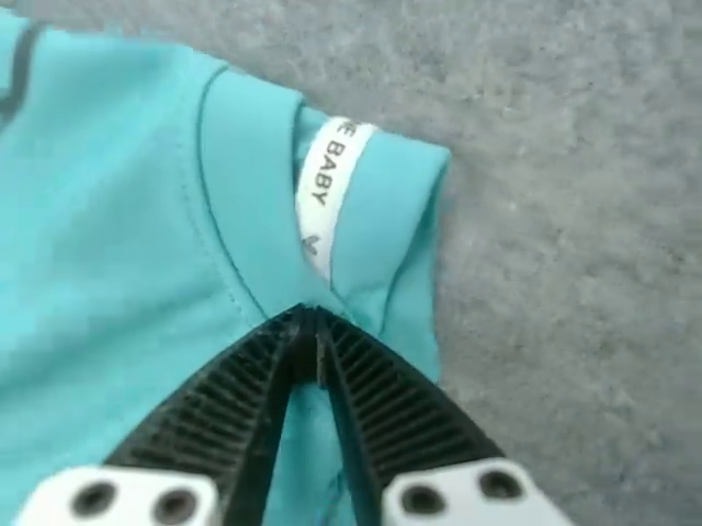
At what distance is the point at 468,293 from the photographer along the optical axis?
124 mm

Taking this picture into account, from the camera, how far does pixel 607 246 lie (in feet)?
0.406

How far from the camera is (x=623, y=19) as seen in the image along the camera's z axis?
0.119 metres

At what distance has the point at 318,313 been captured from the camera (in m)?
0.120

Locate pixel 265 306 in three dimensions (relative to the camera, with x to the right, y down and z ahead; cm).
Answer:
(-1.9, 1.2, 12.2)

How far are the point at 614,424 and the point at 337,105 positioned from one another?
10.6 cm

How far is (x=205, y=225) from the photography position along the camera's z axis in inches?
4.69

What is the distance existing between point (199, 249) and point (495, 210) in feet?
0.238

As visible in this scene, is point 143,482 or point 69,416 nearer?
point 143,482

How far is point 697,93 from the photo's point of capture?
121 millimetres

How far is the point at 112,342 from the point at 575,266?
0.115m

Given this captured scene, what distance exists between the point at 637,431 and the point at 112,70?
156 millimetres

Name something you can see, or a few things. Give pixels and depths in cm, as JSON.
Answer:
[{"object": "white neck tape", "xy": [329, 187], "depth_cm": 11.7}]

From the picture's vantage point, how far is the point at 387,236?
115 mm

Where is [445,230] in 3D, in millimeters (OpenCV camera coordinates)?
(25, -7, 123)

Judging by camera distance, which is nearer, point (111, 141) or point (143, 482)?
point (143, 482)

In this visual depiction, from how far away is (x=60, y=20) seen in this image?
0.383ft
